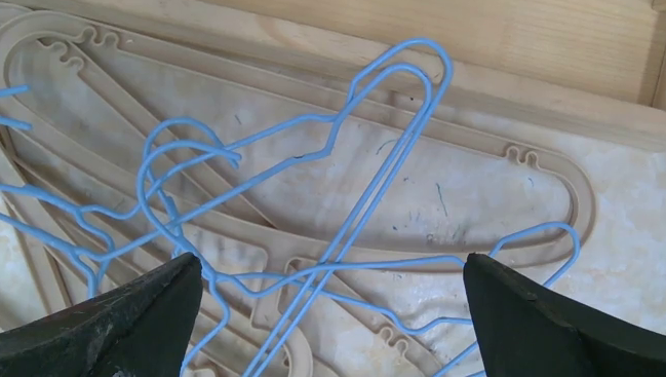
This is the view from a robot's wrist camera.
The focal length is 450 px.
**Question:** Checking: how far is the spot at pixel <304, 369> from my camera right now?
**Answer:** 305 mm

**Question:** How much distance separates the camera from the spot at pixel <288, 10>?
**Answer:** 302 mm

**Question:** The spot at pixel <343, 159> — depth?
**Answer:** 311 mm

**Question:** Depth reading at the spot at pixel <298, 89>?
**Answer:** 309 mm

